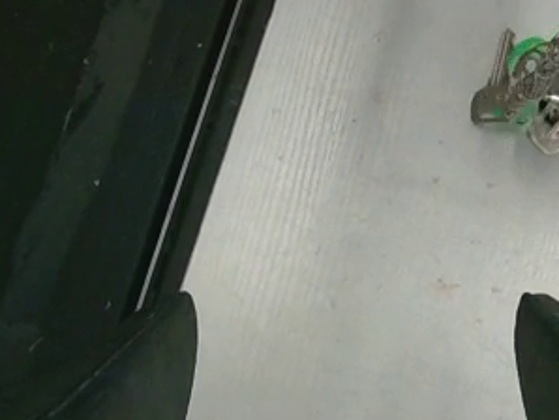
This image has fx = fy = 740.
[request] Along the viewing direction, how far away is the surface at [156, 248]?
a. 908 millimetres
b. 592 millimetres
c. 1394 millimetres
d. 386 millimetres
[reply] d
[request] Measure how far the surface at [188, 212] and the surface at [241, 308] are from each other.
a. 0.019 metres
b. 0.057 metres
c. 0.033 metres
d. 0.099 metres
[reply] b
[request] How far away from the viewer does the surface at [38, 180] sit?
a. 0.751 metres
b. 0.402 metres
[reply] b
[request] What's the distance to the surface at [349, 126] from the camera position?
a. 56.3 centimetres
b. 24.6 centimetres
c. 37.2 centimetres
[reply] c
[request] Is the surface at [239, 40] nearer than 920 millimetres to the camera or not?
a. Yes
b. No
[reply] a
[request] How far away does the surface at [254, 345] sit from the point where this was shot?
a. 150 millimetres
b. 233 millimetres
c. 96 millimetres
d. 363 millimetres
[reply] d
